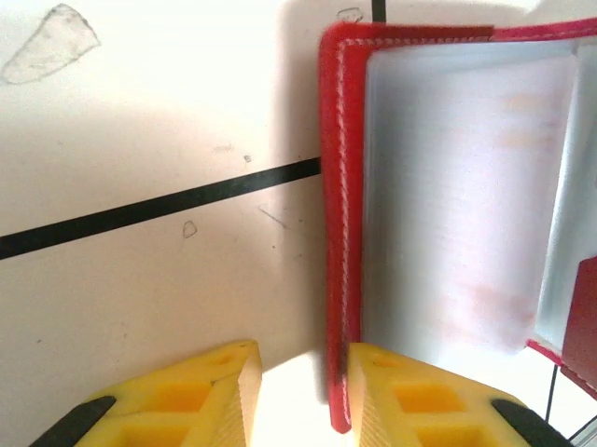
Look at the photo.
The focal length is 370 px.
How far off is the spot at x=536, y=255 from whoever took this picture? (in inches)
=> Somewhere near 4 inches.
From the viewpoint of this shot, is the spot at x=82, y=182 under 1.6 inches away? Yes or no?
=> No
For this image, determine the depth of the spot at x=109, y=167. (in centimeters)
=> Roughly 7 centimeters from the viewpoint.
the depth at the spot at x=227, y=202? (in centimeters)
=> The spot at x=227, y=202 sits about 8 centimeters away.
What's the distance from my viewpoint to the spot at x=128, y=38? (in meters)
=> About 0.06 meters.
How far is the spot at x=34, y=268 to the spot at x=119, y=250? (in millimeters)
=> 14 millimeters or so.
